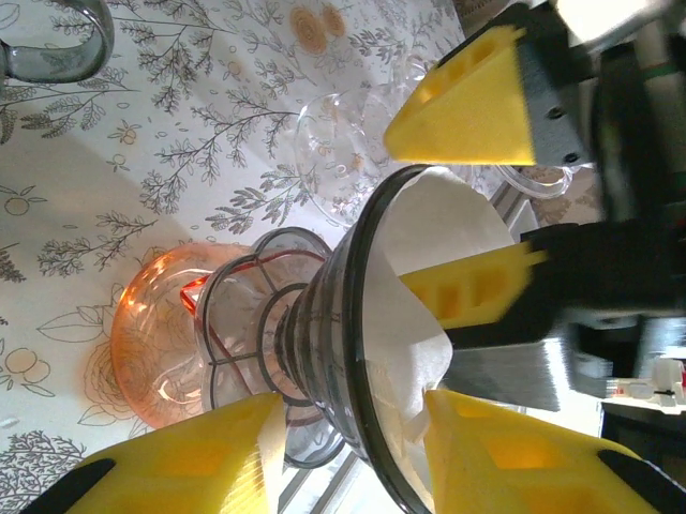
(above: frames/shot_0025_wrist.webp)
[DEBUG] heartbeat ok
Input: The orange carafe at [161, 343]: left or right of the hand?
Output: Left
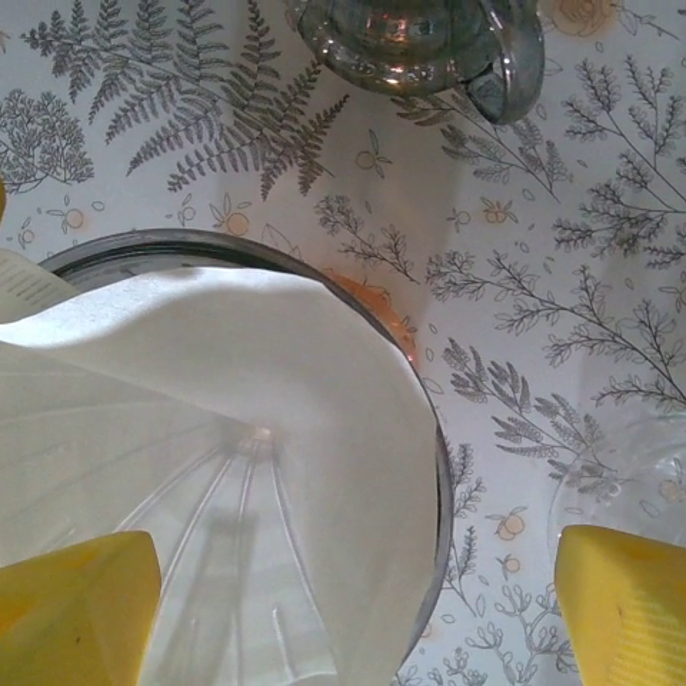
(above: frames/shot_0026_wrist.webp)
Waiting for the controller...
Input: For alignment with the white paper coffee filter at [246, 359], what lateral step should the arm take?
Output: Left 2.3 centimetres
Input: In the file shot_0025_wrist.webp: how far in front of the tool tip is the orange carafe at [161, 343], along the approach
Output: 10.8 centimetres
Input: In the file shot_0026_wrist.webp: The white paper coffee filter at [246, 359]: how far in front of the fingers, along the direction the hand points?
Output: 3.9 centimetres
